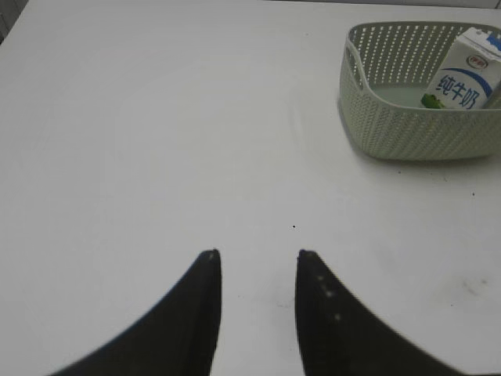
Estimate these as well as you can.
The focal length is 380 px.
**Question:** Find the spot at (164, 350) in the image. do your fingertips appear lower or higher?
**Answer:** higher

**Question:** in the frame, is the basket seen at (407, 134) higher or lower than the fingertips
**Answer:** higher

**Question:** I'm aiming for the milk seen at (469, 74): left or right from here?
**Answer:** right

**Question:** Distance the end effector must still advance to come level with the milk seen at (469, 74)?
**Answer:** 309 millimeters

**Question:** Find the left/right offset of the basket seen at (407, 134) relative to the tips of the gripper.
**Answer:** right: 144 millimeters

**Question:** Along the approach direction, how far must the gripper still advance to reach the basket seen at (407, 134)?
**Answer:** 257 millimeters

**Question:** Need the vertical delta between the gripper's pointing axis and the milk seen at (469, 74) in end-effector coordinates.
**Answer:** up: 30 millimeters

